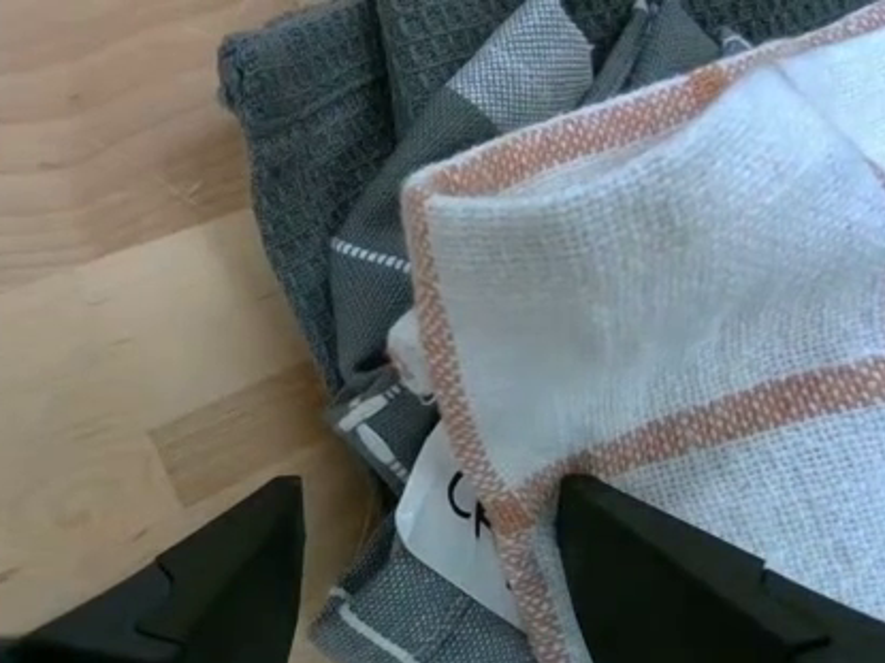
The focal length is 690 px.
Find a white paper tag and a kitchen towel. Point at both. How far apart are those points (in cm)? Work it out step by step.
White paper tag: pixel (440, 514), depth: about 10.9 cm
Kitchen towel: pixel (738, 235), depth: about 9.0 cm
Difference across the image: about 5.5 cm
Depth difference = 10.9 - 9.0 = 1.9 cm
Straight-line distance = sqrt(difference across the image^2 + depth difference^2) = sqrt(5.5^2 + 1.9^2) = 5.8 cm
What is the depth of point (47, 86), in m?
0.11
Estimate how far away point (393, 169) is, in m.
0.11
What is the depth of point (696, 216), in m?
0.09
